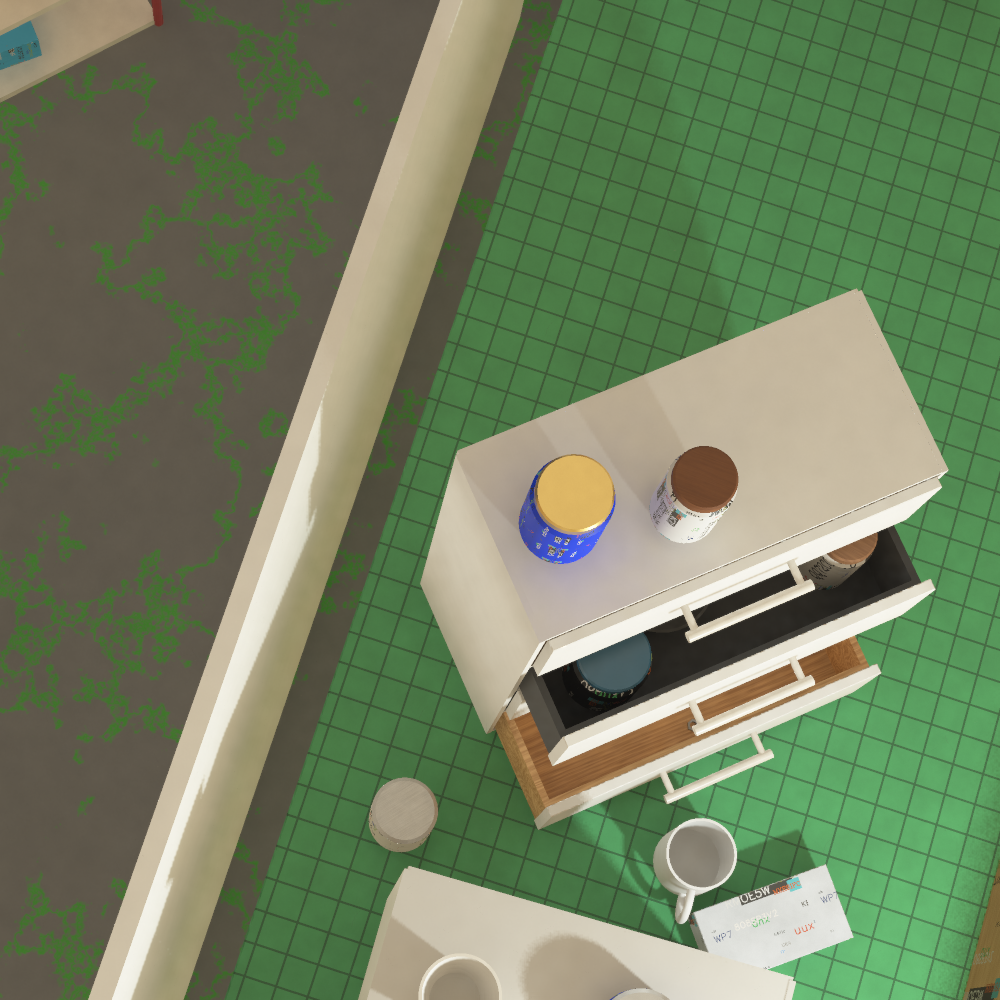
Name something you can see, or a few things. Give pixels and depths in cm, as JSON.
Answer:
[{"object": "jar", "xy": [609, 674], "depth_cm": 249.0}]

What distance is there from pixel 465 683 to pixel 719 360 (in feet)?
2.21

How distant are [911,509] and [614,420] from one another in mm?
323

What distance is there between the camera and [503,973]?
2429 mm

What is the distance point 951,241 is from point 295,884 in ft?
3.71

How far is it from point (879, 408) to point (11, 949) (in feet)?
5.52

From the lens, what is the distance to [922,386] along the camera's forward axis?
3.05 metres

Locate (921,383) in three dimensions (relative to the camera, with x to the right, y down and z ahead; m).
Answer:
(0.518, -0.143, 3.049)

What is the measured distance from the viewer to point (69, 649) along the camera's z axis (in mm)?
3588

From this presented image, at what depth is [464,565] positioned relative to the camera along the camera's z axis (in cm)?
255.4

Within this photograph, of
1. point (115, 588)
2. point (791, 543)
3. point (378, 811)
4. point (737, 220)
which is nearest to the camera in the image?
point (791, 543)

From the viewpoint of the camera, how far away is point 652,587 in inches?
91.53

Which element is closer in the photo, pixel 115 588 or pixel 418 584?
pixel 418 584

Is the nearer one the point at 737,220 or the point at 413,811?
the point at 413,811

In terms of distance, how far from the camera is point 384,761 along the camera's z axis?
9.470ft

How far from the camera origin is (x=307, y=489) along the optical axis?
8.457ft

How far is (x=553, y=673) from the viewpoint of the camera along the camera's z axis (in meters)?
2.61

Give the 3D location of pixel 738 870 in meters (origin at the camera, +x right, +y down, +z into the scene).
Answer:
(0.278, 0.432, 2.893)
